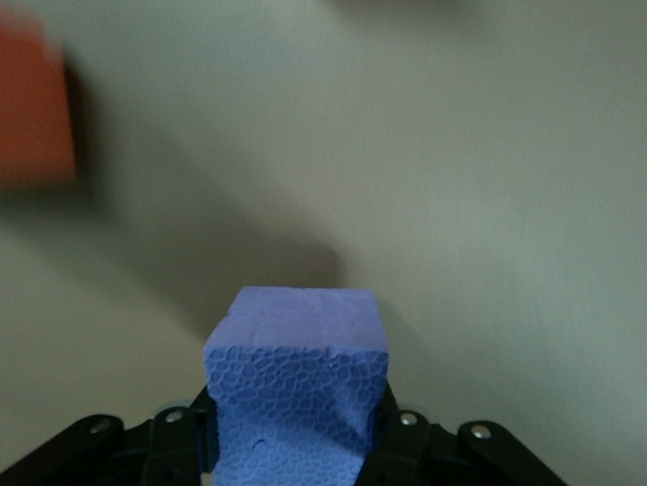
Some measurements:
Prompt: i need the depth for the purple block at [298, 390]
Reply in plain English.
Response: The purple block at [298, 390] sits 0.123 m from the camera.

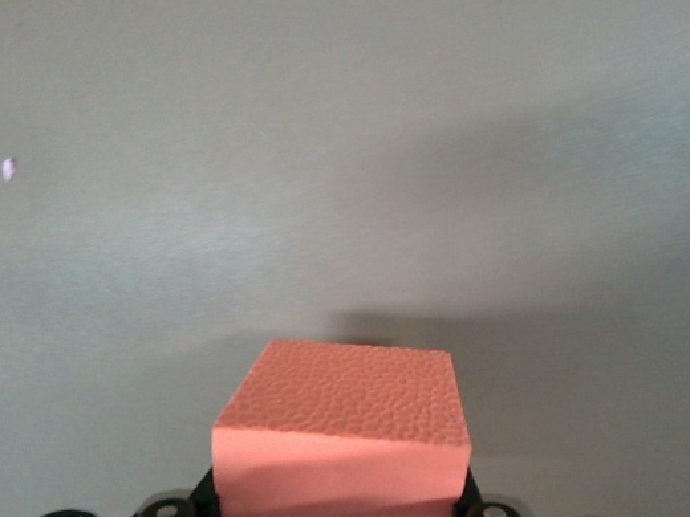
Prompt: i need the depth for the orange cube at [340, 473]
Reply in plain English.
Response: The orange cube at [340, 473] sits 0.116 m from the camera.

